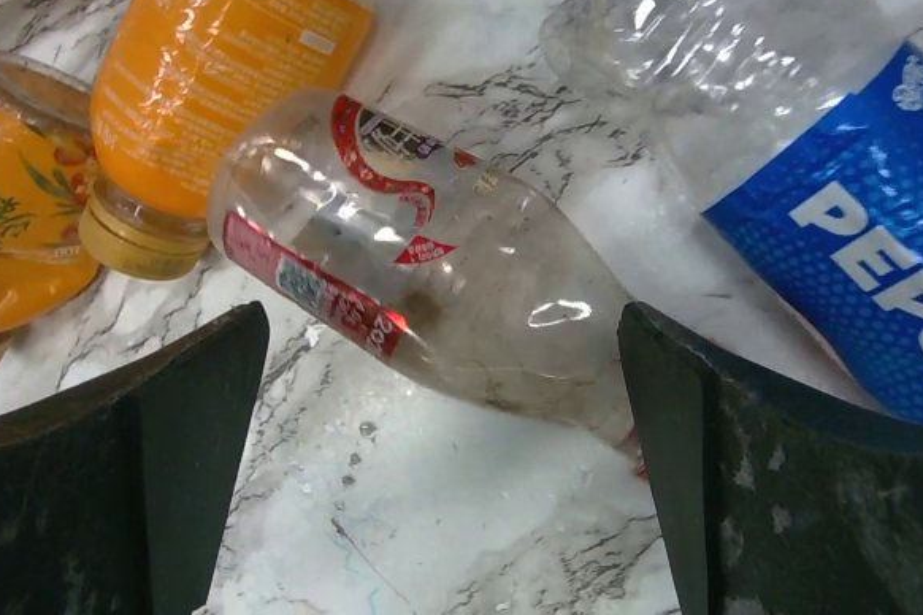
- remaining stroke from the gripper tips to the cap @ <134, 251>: 5 centimetres
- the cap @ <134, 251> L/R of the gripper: left
